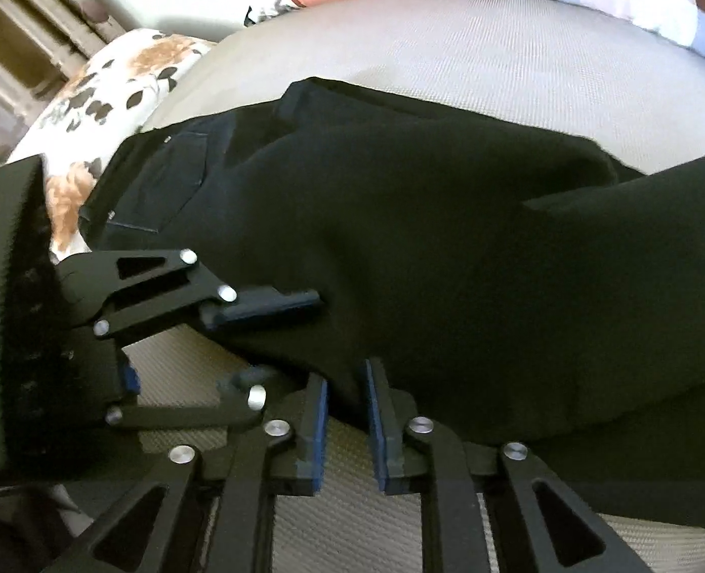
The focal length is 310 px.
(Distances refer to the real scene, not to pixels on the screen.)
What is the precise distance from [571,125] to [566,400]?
180 mm

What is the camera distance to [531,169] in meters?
0.134

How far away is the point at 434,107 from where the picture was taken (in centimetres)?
19.2

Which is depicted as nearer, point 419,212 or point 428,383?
point 428,383

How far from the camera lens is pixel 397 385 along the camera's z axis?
0.432 ft

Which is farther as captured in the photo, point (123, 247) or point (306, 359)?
point (123, 247)

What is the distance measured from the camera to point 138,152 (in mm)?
277

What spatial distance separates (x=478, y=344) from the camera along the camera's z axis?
123 millimetres

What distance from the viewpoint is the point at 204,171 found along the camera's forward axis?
9.24 inches

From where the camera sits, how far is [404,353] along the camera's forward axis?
5.28 inches

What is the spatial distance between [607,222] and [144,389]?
0.314 meters

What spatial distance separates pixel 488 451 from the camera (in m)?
0.072

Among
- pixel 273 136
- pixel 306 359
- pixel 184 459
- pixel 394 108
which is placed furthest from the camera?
pixel 273 136

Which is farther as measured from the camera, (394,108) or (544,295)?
(394,108)

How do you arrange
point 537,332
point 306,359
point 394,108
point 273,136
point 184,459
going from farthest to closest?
point 273,136 > point 394,108 > point 306,359 > point 537,332 > point 184,459

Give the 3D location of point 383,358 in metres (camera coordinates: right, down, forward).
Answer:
(0.014, 0.032, 0.137)

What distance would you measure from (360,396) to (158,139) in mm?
354

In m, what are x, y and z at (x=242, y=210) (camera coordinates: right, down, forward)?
(-0.071, -0.049, 0.191)

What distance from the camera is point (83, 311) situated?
0.308 ft

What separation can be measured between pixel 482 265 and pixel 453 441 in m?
0.084

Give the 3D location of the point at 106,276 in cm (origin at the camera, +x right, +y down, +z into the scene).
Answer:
(-11.0, -0.5, 10.8)

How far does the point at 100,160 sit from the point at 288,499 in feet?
2.145

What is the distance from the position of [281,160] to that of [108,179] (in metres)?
0.251
